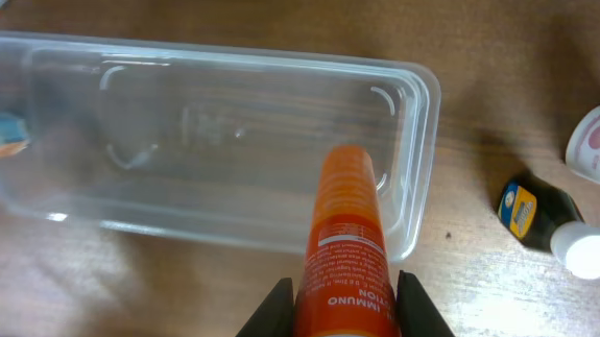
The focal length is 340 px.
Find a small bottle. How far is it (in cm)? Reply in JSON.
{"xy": [537, 211], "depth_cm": 25.0}
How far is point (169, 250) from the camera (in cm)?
37.1
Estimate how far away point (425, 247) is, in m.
0.336
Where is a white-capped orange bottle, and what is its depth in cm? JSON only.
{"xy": [345, 325], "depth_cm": 6.8}
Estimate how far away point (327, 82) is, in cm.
30.6
